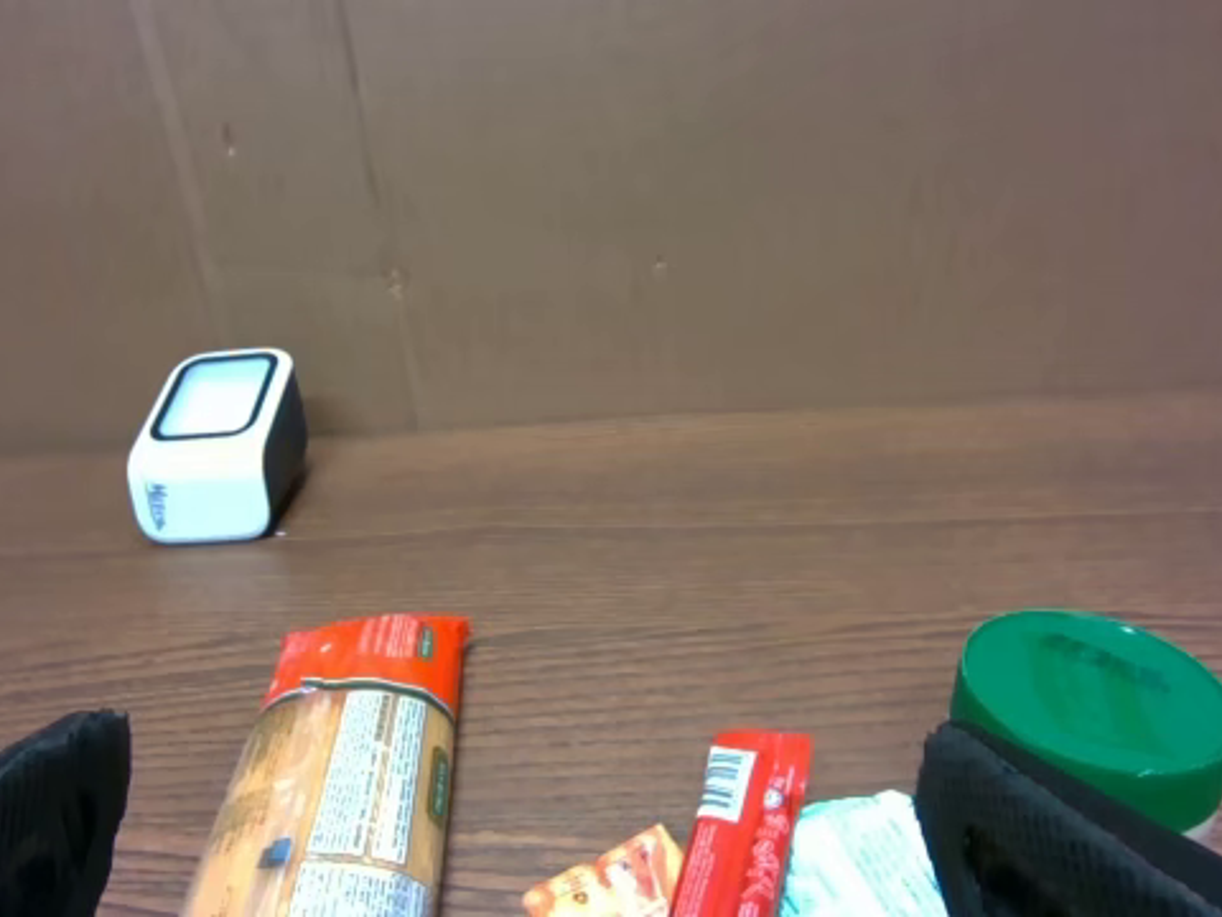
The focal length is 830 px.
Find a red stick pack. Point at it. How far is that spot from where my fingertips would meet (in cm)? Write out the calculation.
Where the fingertips would meet: at (525, 759), depth ≈ 9.5 cm
Red stick pack: at (739, 816), depth ≈ 25.8 cm
Forward = object depth − fingertip depth = 25.8 − 9.5 = 16.3 cm
Right of the fingertips ≈ 6.7 cm
Down from the fingertips ≈ 7.8 cm
Total distance = √(forward² + right² + down²) = √(16.3² + 6.7² + 7.8²) = 19.3 cm
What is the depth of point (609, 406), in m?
0.637
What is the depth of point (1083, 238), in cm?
54.7
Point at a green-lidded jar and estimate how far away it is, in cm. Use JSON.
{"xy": [1093, 701], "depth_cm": 22.3}
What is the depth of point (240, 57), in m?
0.556
